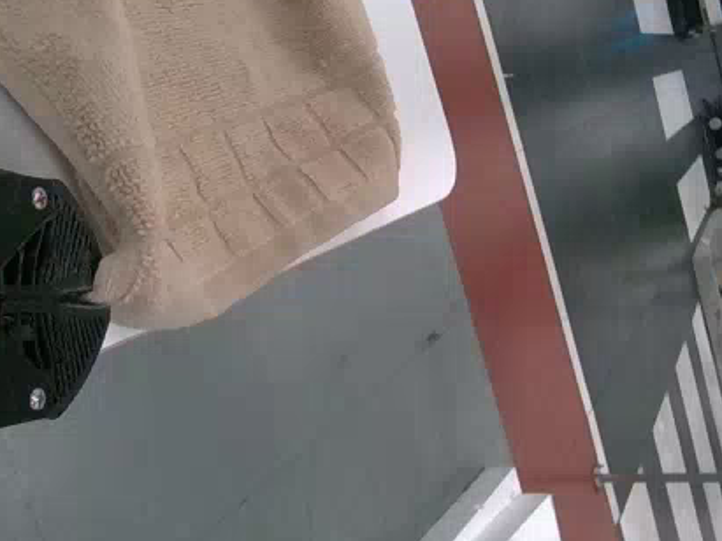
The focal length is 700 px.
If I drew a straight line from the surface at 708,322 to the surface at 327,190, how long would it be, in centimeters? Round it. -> The distance is about 647 centimeters.
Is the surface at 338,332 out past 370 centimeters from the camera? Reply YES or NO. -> NO.
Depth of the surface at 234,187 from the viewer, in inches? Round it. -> Around 12 inches.
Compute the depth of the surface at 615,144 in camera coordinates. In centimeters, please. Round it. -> Estimated at 447 centimeters.
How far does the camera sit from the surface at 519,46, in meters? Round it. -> That's 3.25 meters.
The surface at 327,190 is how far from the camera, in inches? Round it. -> Depth: 13 inches.
